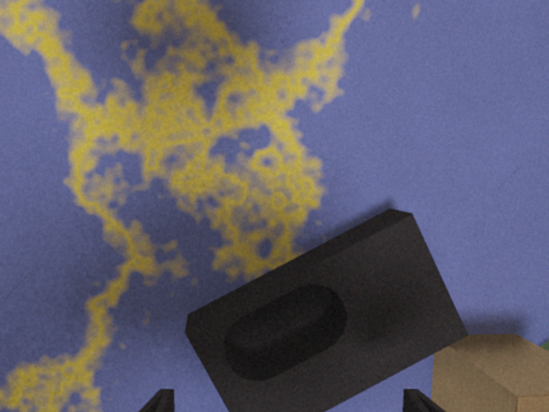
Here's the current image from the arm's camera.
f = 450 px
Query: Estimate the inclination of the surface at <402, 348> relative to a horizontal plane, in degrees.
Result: roughly 0°
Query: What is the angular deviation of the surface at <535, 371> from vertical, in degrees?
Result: roughly 0°
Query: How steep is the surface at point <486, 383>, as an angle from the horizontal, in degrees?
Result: roughly 90°
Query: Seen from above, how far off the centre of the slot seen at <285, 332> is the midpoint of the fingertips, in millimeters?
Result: roughly 10 millimetres
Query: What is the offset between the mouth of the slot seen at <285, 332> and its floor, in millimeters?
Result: roughly 23 millimetres
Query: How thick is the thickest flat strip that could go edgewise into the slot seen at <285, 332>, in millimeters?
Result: roughly 28 millimetres
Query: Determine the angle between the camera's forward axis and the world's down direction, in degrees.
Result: roughly 9°
